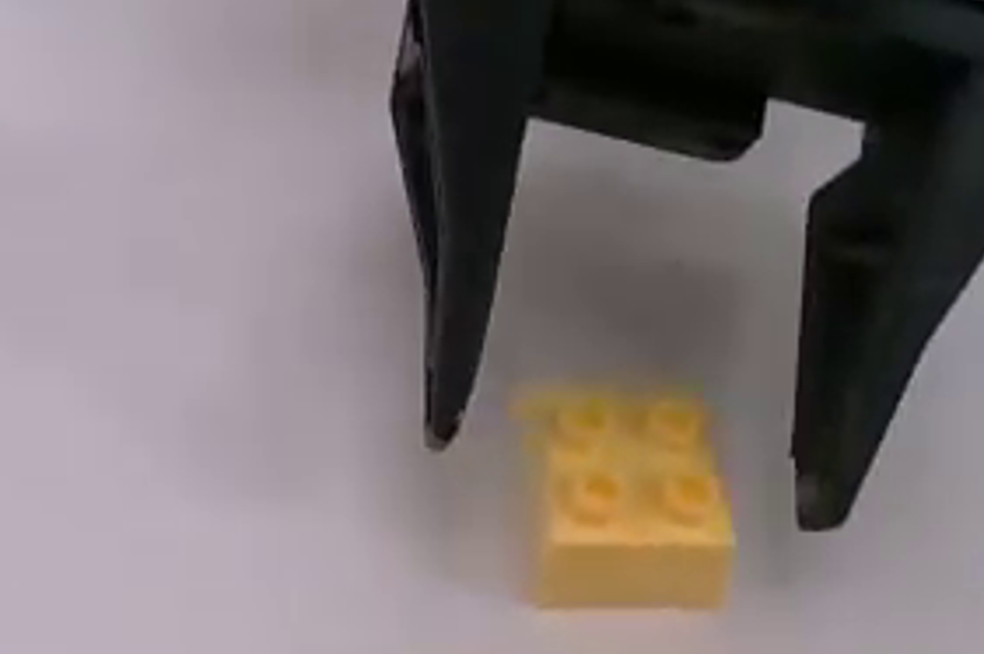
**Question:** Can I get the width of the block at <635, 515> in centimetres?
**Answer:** ~3.3 centimetres.

